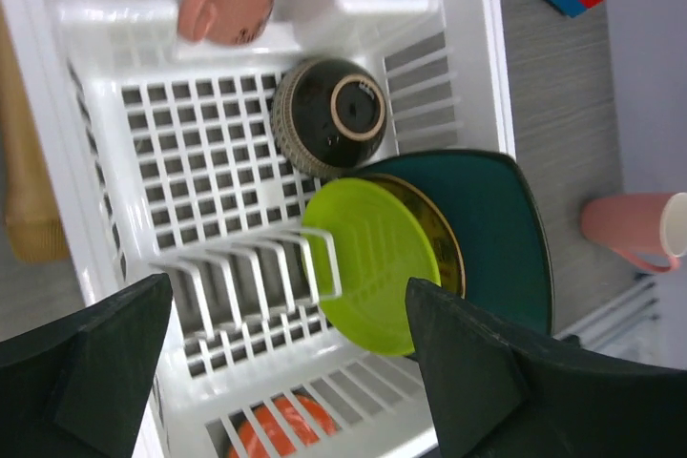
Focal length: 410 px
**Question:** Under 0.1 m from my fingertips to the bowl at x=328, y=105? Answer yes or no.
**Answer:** No.

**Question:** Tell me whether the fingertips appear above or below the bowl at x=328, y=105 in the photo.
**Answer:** Below.

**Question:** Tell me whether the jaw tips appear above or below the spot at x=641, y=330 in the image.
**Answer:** Above.

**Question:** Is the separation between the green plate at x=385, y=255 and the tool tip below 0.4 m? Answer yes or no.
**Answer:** Yes.

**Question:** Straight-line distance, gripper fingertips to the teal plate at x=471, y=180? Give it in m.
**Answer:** 0.192 m.

